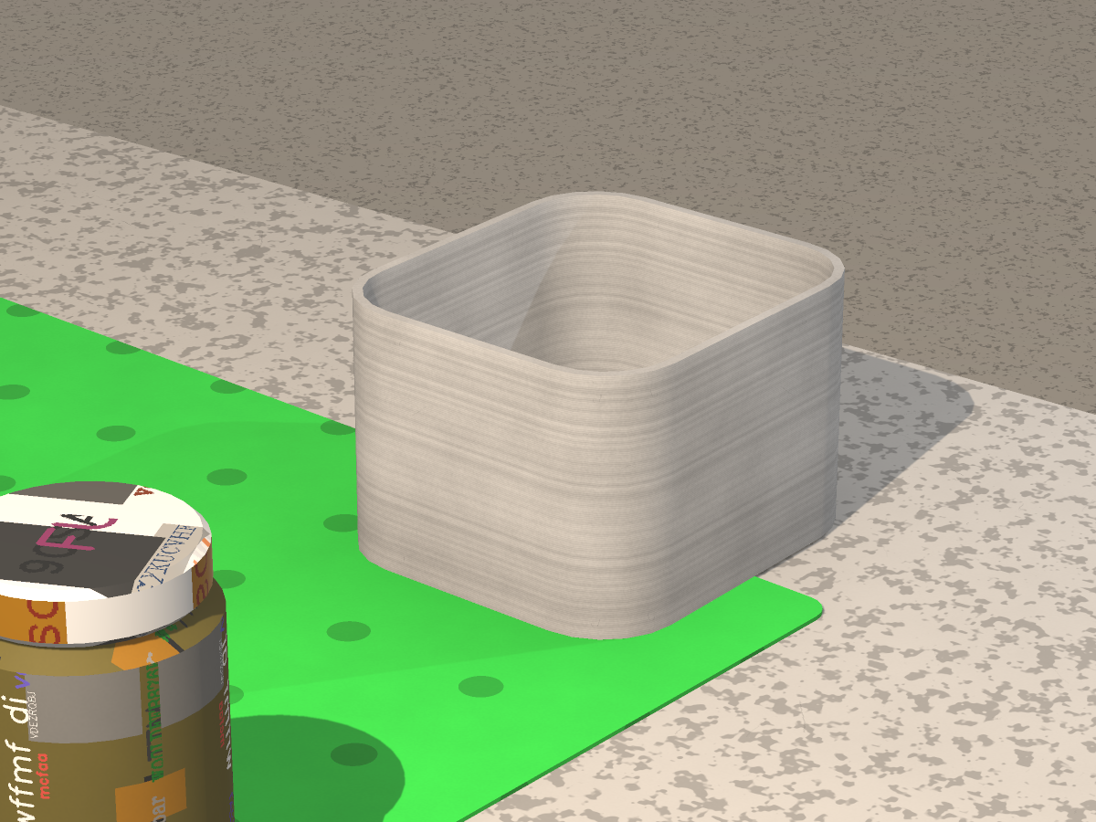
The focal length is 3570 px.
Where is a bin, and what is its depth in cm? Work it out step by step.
Location: (594, 452)
Opposite edges: (355, 406), (838, 423)
Size in pixels = √((838 - 355)² + (423 - 406)²) = 483 px
True size ≈ 15.0 cm
Depth = focal length · true size / size in pixels = 3570 · 15.0 / 483 = 110.9 cm
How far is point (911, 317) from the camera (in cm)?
317.4
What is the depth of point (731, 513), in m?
1.067
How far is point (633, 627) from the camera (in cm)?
104.8
